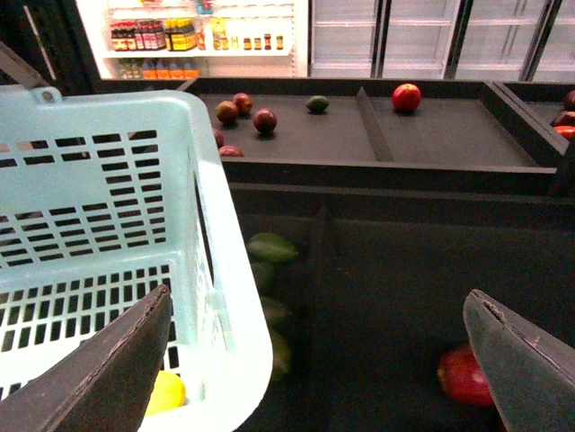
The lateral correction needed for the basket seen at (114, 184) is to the left.
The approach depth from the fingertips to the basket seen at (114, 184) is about 24 cm.
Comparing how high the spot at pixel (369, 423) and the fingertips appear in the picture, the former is lower.
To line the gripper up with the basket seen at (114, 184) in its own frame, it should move 18 cm to the left and 7 cm down.
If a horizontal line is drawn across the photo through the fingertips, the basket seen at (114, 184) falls above it.
